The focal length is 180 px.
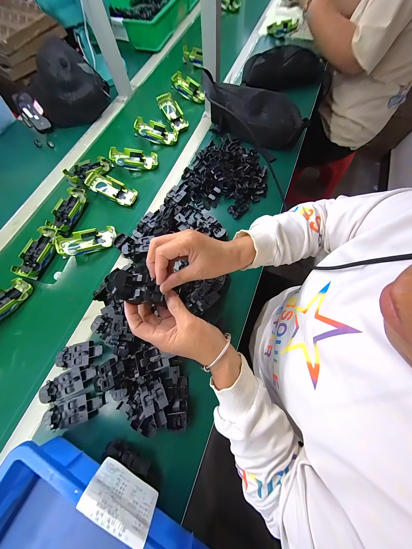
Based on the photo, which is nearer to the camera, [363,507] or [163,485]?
[363,507]

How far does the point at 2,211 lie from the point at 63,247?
0.414 meters

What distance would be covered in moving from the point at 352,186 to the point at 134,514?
7.437 feet

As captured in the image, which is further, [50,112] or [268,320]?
[50,112]

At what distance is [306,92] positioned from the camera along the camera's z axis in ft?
2.113

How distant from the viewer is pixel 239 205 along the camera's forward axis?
46.5 centimetres

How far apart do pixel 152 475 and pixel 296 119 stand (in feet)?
2.737

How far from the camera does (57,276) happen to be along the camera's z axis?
0.455m

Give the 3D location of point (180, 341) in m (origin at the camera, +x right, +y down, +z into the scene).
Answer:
(-0.032, 0.084, 0.222)

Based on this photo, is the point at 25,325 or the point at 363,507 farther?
the point at 25,325

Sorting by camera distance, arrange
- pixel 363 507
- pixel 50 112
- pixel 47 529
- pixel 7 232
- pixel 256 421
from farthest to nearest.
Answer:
pixel 50 112
pixel 7 232
pixel 47 529
pixel 256 421
pixel 363 507

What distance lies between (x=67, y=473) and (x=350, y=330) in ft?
1.404

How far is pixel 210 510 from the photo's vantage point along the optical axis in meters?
0.773

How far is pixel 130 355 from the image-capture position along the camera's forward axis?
0.331 meters

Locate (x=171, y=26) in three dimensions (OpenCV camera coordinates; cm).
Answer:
(-14.7, -106.1, 75.3)

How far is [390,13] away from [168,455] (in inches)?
51.24

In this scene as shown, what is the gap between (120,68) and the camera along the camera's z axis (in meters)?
0.603

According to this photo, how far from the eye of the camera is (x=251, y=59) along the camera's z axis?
60.8 centimetres

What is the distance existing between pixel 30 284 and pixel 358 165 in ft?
7.204

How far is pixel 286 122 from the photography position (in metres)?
0.474

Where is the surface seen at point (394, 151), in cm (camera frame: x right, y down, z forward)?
(152.4, -99.6, 142.0)

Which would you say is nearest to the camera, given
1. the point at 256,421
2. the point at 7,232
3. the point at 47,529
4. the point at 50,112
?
the point at 256,421

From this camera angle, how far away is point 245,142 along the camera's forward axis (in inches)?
21.46
